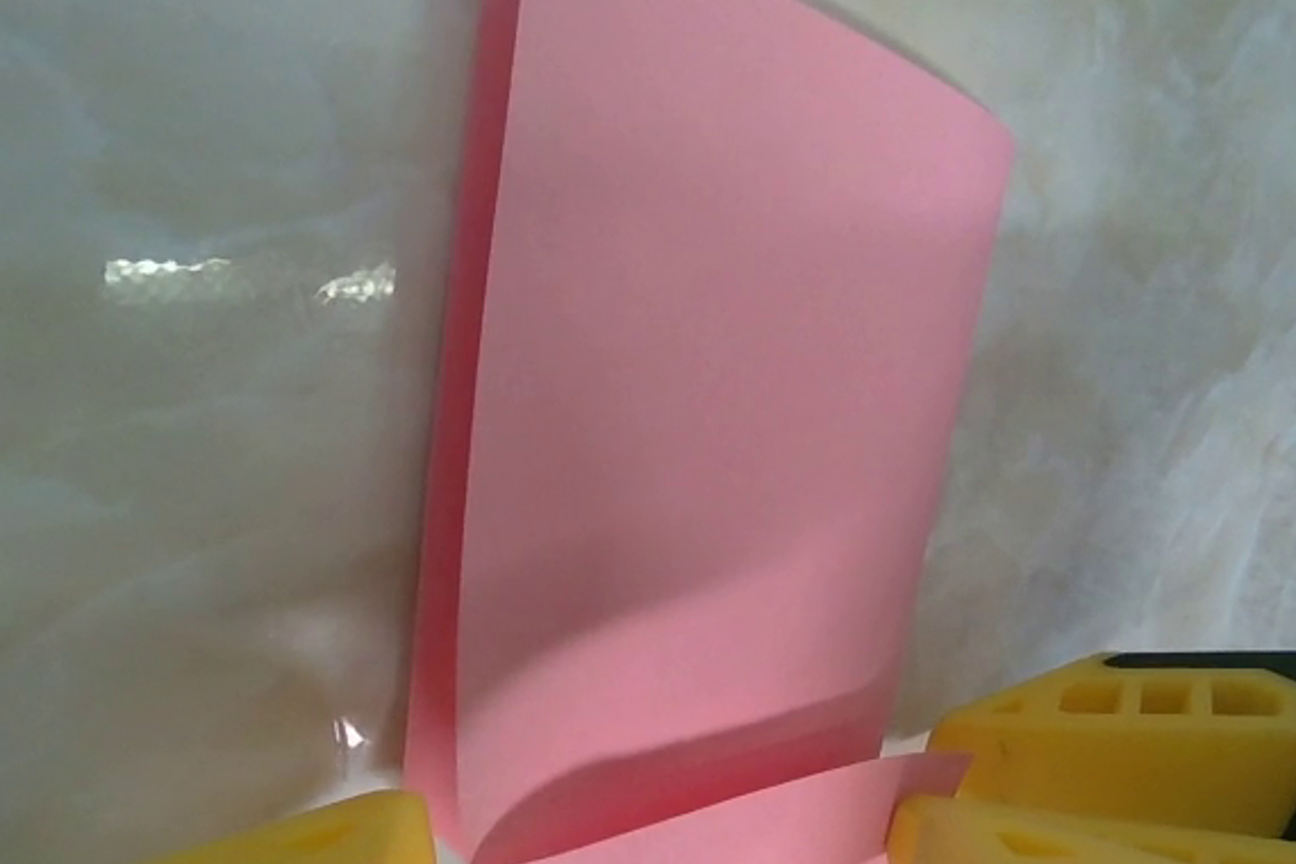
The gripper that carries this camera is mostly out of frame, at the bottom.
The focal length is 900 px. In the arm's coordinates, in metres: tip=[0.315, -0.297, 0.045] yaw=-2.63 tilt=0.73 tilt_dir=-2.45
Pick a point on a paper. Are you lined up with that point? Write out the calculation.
Paper: at (705, 414)
Going straight down, the gripper lands at: (533, 730)
Gap right in the image: about 0.029 m
Gap up in the image: about 0.037 m
Image right, in the arm's axes = (cos(yaw), sin(yaw)) = (cos(-2.63), sin(-2.63)) = (-0.872, -0.490)
Image up, in the arm's axes = (-sin(yaw), cos(yaw)) = (0.490, -0.872)
Move = gap right * image right + gap up * image up = 0.029 * (-0.872, -0.490) + 0.037 * (0.490, -0.872) = (-0.007, -0.046) m
Goal = tip + move = (0.315, -0.297) + (-0.007, -0.046) = (0.308, -0.343) m
Distance to move = sqrt((-0.007)^2 + (-0.046)^2) = 0.047 m
Lined up (within 0.02 m)? 0.047 >= 0.02, so no
